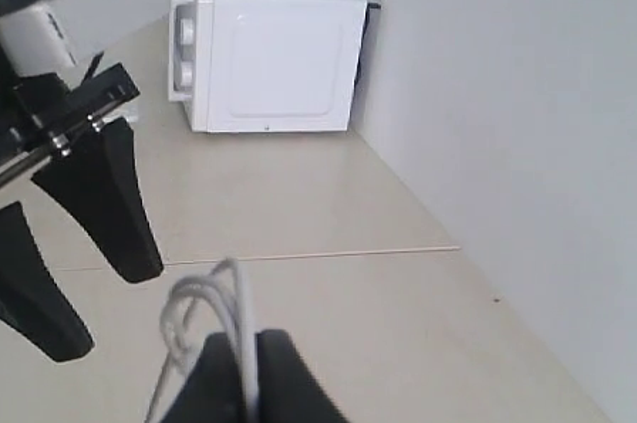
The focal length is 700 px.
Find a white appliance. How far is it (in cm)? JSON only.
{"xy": [265, 24], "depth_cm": 122.7}
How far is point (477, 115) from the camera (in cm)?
97.2
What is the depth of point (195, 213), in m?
1.056
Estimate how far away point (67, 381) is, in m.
0.730
